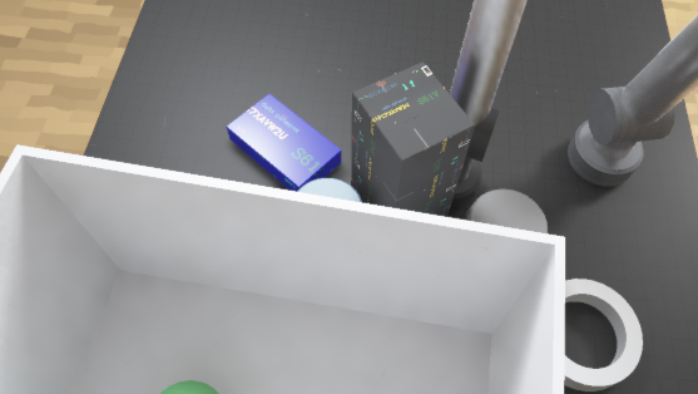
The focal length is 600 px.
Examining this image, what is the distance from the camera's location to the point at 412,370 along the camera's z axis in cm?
58.7

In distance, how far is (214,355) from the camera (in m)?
0.596

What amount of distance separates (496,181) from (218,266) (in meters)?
0.329

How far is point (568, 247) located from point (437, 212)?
0.552 ft

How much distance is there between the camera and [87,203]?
50.6cm

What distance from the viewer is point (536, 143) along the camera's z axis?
0.721 meters

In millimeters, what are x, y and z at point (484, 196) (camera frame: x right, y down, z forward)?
(130, -1, 565)

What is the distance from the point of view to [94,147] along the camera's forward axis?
0.717 m

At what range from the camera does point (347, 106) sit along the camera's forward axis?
748 mm

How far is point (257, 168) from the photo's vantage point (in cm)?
70.3

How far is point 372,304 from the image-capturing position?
0.591m

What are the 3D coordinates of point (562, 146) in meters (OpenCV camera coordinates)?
(0.263, -0.063, 0.719)
